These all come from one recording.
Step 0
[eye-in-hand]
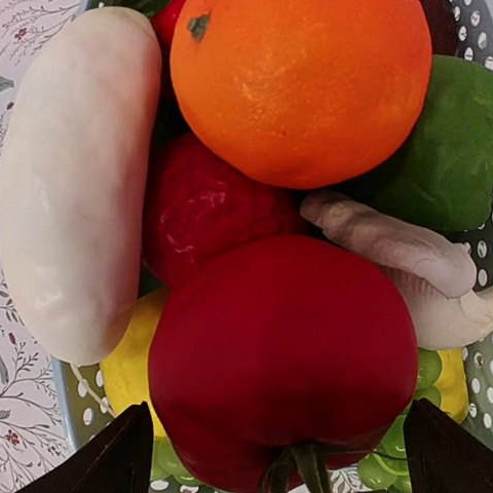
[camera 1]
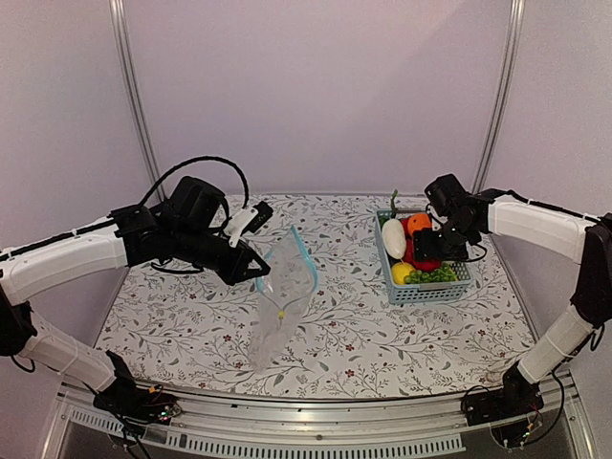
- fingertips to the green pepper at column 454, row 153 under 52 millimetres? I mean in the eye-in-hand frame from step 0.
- no
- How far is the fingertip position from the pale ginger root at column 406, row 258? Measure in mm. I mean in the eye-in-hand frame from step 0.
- 60 millimetres
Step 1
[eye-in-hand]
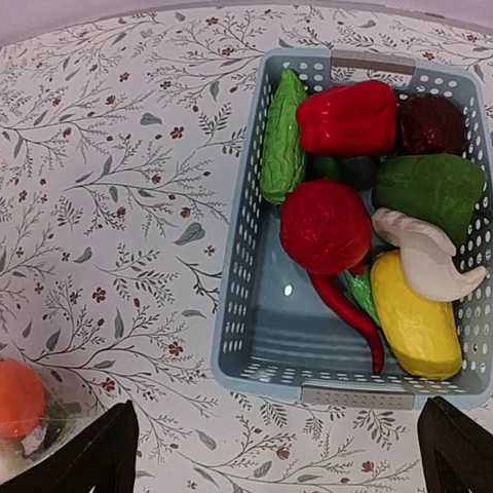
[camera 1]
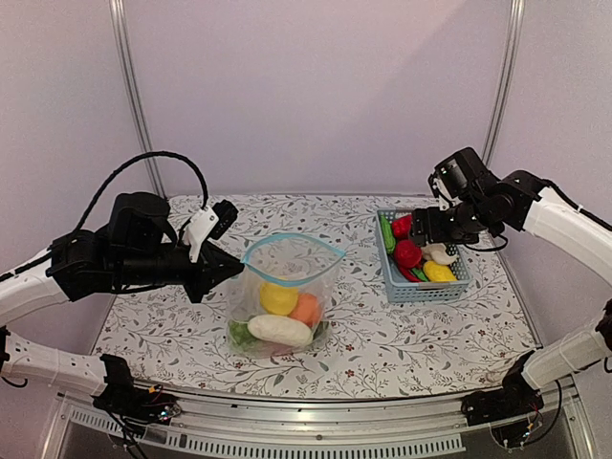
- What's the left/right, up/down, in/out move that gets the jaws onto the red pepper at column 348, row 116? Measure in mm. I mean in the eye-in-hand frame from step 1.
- 59 millimetres right, 68 millimetres up, 213 millimetres forward
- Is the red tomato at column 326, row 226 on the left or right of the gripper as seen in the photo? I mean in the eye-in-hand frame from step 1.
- right
